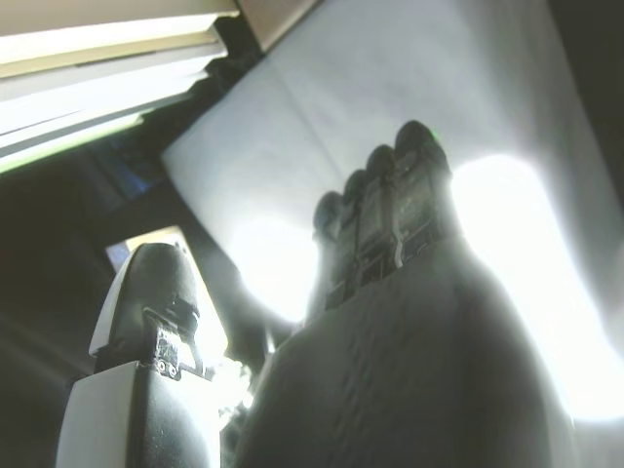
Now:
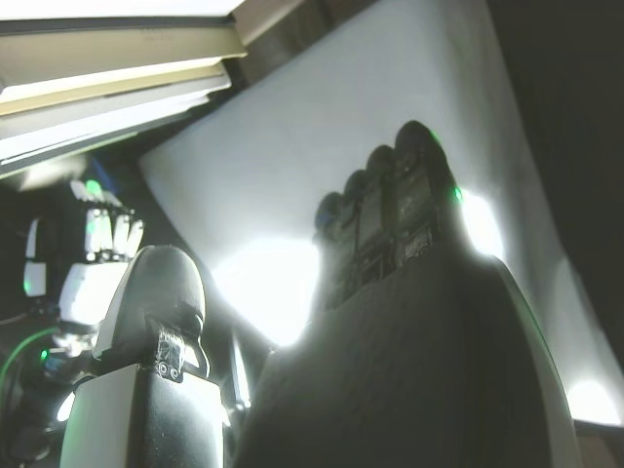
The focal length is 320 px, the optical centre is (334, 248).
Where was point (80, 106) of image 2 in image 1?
[47, 77]
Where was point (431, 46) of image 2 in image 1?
out of view
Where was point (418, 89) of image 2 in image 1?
[441, 40]
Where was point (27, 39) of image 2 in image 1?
out of view
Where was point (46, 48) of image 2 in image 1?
out of view
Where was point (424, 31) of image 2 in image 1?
out of view
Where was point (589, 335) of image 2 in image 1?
out of view
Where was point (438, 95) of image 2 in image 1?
[465, 44]
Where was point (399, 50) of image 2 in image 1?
out of view
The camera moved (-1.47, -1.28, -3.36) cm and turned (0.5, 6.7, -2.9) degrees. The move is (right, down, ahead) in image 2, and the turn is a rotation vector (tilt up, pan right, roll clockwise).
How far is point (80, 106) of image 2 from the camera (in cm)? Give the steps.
Same point in image 1: (47, 77)
Lens distortion: small
With the camera's turn undone = (47, 77) rotated by (-0.5, -6.7, 2.9) degrees = (-16, 43)
Shift in x = -16 − 80 = -96 px
Pixels from centre = -16 − 334 = -350 px
Depth = (focal length × move right − pixels from centre × move ahead) ÷ shift = (320 × (-1.47) − (-350) × (-3.36)) ÷ (-96) = (-470.4 − 1176) ÷ (-96) = -1646.4 ÷ (-96) = 17.2 cm
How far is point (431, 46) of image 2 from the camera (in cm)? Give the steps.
Same point in image 1: out of view, so can't triangulate
Depth by eye ≈ 28.8 cm
